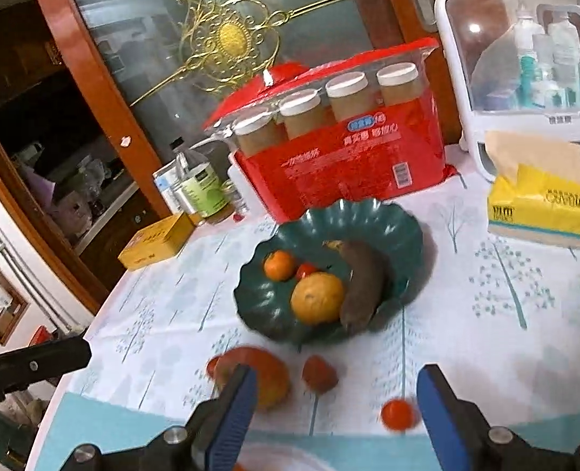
### Between the surface at [157, 258] and the surface at [416, 369], what's the distance? Use a full sentence.
The surface at [416, 369] lies at a distance from the surface at [157, 258] of about 23.8 inches.

### Estimate the distance from the camera to the surface at [115, 140]. Use a full sentence.
The surface at [115, 140] lies at roughly 29.6 inches from the camera.

### What's the straight distance from the surface at [441, 214] over to the surface at [115, 140]? Use a full sentence.
A straight line from the surface at [441, 214] to the surface at [115, 140] would be 30.5 inches long.

### For this image, determine the depth of the surface at [441, 214]. Use a full sentence.
The distance between the lens and the surface at [441, 214] is 16.0 inches.

### What is the depth value of the surface at [381, 62]? Use a full sentence.
The range from the camera to the surface at [381, 62] is 15.0 inches.

